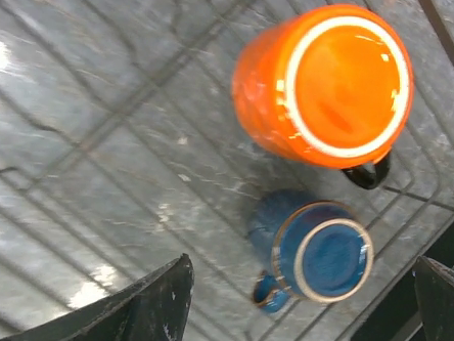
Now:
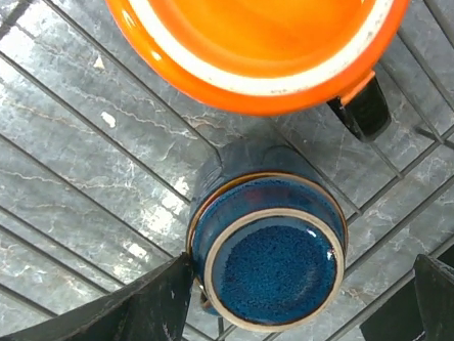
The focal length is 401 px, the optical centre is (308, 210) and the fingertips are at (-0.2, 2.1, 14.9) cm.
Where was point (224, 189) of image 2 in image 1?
[297, 213]
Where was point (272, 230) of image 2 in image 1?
[334, 233]
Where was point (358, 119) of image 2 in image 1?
[364, 177]
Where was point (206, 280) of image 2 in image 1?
[295, 267]
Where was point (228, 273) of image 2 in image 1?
[308, 261]
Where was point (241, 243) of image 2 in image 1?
[316, 241]
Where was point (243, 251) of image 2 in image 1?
[317, 246]
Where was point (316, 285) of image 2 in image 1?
[355, 270]
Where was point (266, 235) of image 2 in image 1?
[330, 236]
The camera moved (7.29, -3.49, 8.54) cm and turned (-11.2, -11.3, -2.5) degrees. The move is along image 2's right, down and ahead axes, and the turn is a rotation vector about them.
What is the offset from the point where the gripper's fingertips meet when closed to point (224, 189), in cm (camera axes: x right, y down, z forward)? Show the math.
In image 1: (297, 213)
Lens distortion: small
Corrected for the turn = (297, 213) rotated by (11.2, 11.3, 2.5) degrees = (379, 134)
Shift in x = 379 - 224 = 155 px
Pixels from centre = 379 - 308 = 71 px
Depth = (focal length * move right - pixels from centre * move ahead) / shift = (401 * 7.29 - 71 * 8.54) / 155 = (2923.29 - 606.34) / 155 = 2316.95 / 155 = 14.9 cm
Right of the camera = (x - centre x) * depth / focal length = (224 - 308) * 14.9 / 401 = -3.1 cm
Down from the camera = (y - centre y) * depth / focal length = (189 - 210) * 14.9 / 401 = -0.8 cm
Offset = (right, down, depth) - fingertips = (-3.1, -0.8, 14.9) - (-0.2, 2.1, 14.9) = (-2.9, -2.9, 0.0) cm
If I closed now, would that point be between the fingertips? no
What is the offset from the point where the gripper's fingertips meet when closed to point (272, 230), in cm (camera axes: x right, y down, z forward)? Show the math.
In image 1: (334, 233)
Lens distortion: small
Corrected for the turn = (334, 233) rotated by (11.2, 11.3, 2.5) degrees = (417, 156)
Shift in x = 417 - 272 = 145 px
Pixels from centre = 417 - 308 = 109 px
Depth = (focal length * move right - pixels from centre * move ahead) / shift = (401 * 7.29 - 109 * 8.54) / 145 = (2923.29 - 930.86) / 145 = 1992.43 / 145 = 13.7 cm
Right of the camera = (x - centre x) * depth / focal length = (272 - 308) * 13.7 / 401 = -1.2 cm
Down from the camera = (y - centre y) * depth / focal length = (230 - 210) * 13.7 / 401 = 0.7 cm
Offset = (right, down, depth) - fingertips = (-1.2, 0.7, 13.7) - (-0.2, 2.1, 14.9) = (-1.0, -1.4, -1.2) cm
If I closed now, would that point be between the fingertips? no
